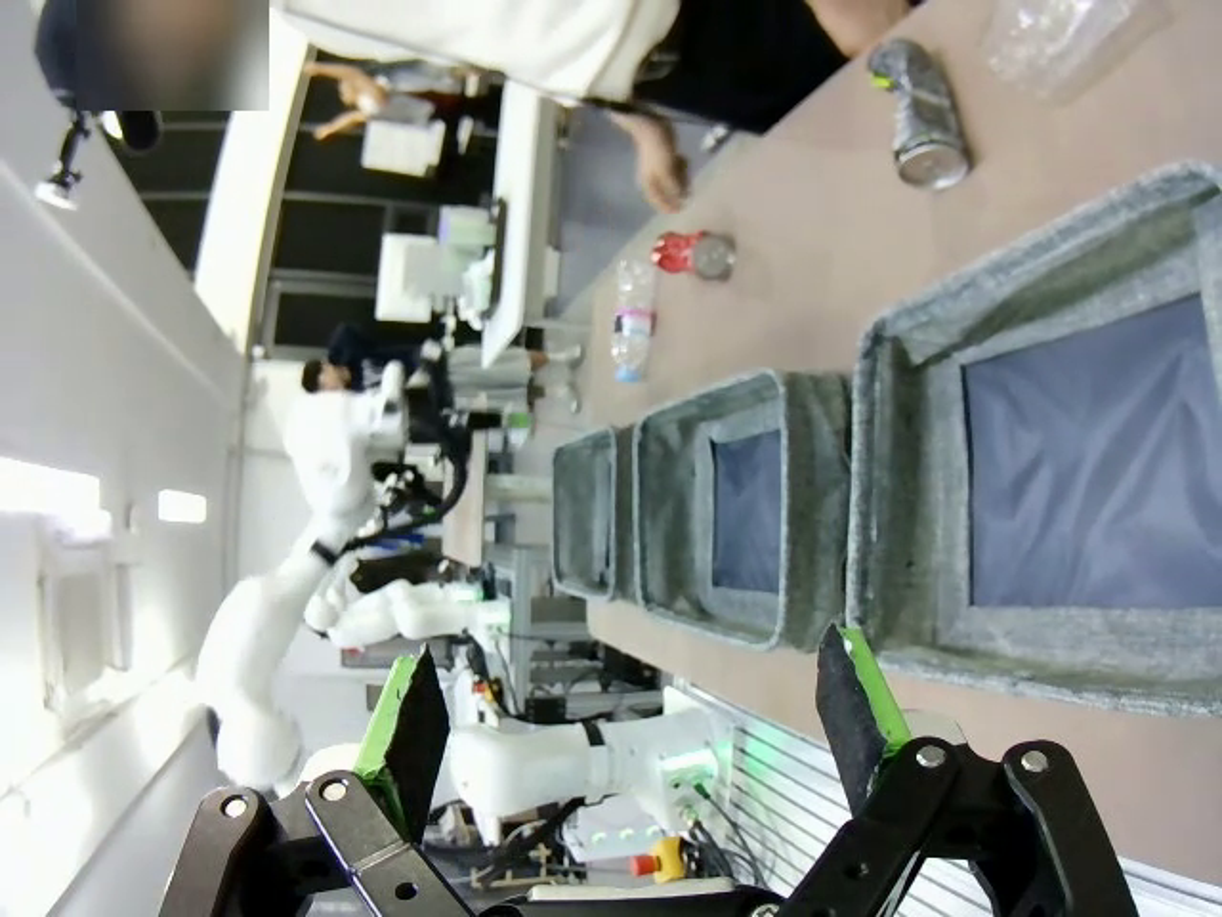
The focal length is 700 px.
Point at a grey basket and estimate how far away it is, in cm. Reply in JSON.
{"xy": [799, 405], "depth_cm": 51.3}
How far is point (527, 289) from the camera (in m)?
1.86
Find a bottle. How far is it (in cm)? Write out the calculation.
Location: (634, 276)
Opposite edges: (629, 381), (638, 261)
Size in the image = √((638 - 629)² + (381 - 261)²) = 120 px
Real size ≈ 16.9 cm
Depth = focal length × real size / size in the image = 700 × 16.9 / 120 = 98.6 cm
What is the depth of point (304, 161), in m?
4.92
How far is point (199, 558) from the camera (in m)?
4.30
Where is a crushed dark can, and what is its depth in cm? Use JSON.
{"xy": [930, 148], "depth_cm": 39.8}
